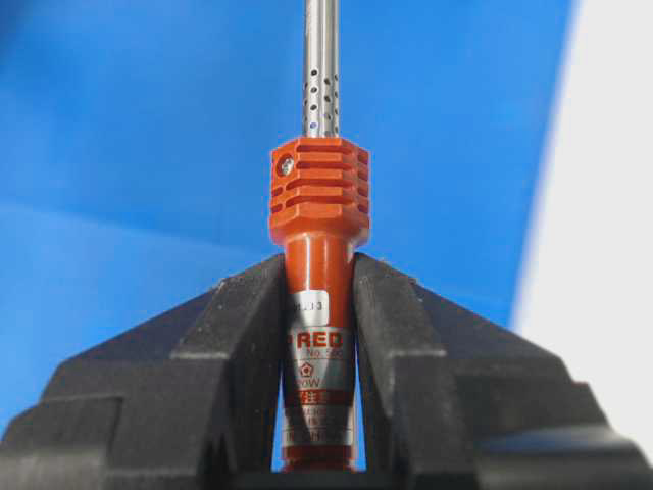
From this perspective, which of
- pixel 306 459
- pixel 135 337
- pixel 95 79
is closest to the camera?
pixel 135 337

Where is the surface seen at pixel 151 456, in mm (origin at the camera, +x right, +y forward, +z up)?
(-17, 65, -20)

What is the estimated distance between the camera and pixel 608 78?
296 millimetres

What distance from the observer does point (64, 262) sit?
0.294 metres

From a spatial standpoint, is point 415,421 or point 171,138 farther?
point 171,138

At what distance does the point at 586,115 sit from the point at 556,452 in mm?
258

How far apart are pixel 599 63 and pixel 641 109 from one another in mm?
28

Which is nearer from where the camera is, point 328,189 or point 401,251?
point 328,189

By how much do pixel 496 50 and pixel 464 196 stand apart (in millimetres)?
73

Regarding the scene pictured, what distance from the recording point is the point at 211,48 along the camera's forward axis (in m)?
0.319

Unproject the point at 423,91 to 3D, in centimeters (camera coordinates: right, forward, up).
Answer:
(4.6, 30.2, 7.4)

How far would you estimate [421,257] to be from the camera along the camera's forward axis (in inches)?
11.09

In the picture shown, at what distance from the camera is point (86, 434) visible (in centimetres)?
6.8

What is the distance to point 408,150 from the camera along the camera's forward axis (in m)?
0.295

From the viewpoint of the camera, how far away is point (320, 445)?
138 mm

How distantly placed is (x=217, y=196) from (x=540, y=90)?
152 millimetres

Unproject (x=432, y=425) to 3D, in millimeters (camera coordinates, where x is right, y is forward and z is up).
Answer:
(12, 71, -18)

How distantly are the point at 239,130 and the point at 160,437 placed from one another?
0.821 feet

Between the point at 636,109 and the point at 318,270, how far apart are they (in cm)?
21.1

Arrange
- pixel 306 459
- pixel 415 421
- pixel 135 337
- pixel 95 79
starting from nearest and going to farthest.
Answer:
pixel 415 421, pixel 135 337, pixel 306 459, pixel 95 79

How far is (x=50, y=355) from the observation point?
0.284 m

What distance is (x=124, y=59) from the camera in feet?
1.055

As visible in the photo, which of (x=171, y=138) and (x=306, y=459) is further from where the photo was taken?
(x=171, y=138)
